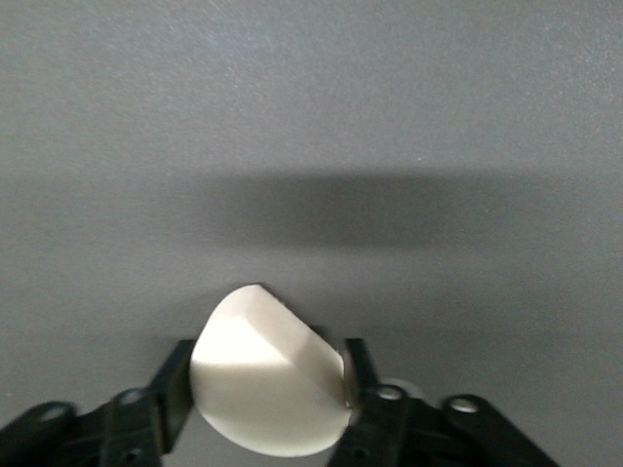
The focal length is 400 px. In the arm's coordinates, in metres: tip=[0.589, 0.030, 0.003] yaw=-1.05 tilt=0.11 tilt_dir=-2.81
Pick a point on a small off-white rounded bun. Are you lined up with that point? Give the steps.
Small off-white rounded bun: pixel (265, 389)
Going straight down, the gripper lands at: (272, 375)
Error right in the picture ≈ 0.001 m
Error up in the picture ≈ 0.011 m (measured parallel to the ground, though from here the point appears below the landing spot)
Picture right, in the arm's axes = (cos(yaw), sin(yaw)) = (cos(-1.05), sin(-1.05)) = (0.498, -0.867)
Picture up, in the arm's axes = (-sin(yaw), cos(yaw)) = (0.867, 0.498)
Move = error right × picture right + error up × picture up = 0.001 × (0.498, -0.867) + 0.011 × (0.867, 0.498) = (0.010, 0.005) m
Goal = tip + move = (0.589, 0.030) + (0.010, 0.005) = (0.599, 0.035) m
Length of the move = √(0.010² + 0.005²) = 0.011 m
Lined up (within 0.02 m)? 0.011 < 0.02, so yes
